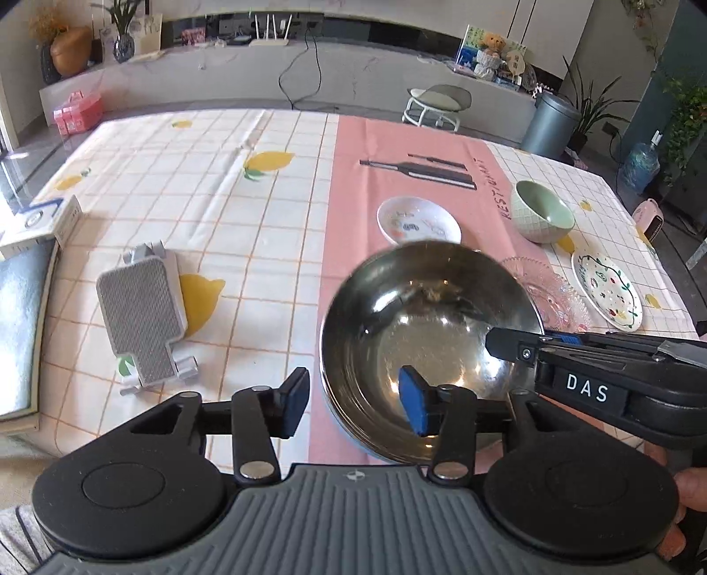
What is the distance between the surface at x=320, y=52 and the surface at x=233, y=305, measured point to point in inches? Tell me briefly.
About 61.2 inches, straight-line.
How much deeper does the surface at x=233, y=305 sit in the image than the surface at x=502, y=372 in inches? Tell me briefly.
Around 4.4 inches, I think.
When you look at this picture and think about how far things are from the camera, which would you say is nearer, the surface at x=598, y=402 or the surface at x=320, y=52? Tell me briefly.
Closer: the surface at x=598, y=402
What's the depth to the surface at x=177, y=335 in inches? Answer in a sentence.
I'd estimate 8.7 inches.
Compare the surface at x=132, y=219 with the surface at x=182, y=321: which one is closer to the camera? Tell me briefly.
Looks like the surface at x=182, y=321.
